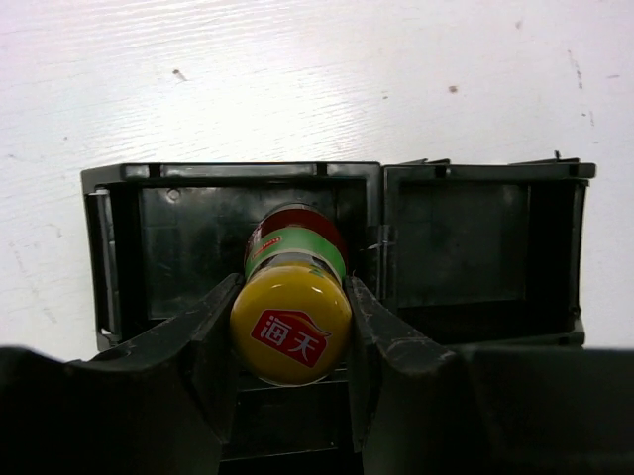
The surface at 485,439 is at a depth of 3 centimeters.
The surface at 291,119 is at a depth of 29 centimeters.
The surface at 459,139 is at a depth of 31 centimeters.
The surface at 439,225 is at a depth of 31 centimeters.
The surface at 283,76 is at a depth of 28 centimeters.
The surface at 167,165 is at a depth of 20 centimeters.
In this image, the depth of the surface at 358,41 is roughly 29 centimeters.
